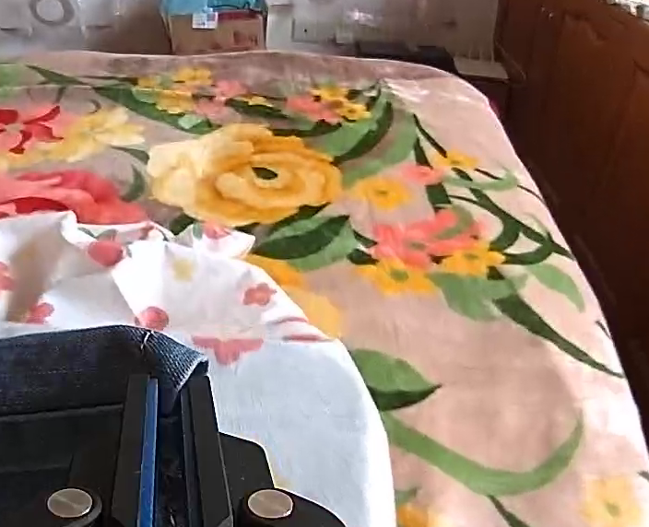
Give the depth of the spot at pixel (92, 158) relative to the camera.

801 millimeters

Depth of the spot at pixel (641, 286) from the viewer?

1191 millimeters

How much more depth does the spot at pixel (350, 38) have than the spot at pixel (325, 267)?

1178 millimeters

